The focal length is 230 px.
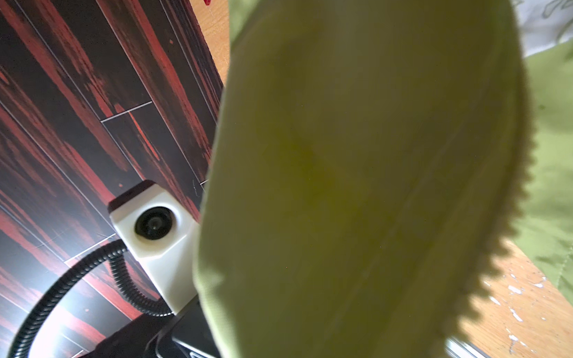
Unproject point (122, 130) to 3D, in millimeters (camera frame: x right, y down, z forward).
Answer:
(-375, -104, 554)

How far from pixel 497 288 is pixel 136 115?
0.690 m

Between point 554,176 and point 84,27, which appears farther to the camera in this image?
point 84,27

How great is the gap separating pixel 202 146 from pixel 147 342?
62.5 centimetres

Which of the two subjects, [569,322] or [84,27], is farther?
[84,27]

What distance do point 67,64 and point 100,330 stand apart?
618 millimetres

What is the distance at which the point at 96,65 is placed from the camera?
50.3cm

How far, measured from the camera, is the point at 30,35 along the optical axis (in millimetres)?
448

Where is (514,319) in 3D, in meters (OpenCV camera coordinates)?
(0.210, 0.121, 0.201)

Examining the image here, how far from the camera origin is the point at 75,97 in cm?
49.9

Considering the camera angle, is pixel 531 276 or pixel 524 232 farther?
pixel 531 276

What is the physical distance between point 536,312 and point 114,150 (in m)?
0.730

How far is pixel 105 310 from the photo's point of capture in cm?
63.8

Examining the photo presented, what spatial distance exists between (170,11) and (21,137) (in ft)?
1.241

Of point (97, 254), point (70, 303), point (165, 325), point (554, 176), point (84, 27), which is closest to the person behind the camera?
point (165, 325)

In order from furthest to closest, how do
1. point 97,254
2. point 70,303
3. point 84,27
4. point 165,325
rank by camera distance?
point 70,303
point 84,27
point 97,254
point 165,325

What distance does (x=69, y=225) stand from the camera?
0.548 m

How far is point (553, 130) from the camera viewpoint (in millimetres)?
113

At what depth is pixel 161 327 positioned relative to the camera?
8.5 centimetres

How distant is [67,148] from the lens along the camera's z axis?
1.683ft

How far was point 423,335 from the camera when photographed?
78mm

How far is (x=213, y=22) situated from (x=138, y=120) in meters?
0.283

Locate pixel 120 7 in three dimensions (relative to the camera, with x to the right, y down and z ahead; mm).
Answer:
(-339, -327, 499)
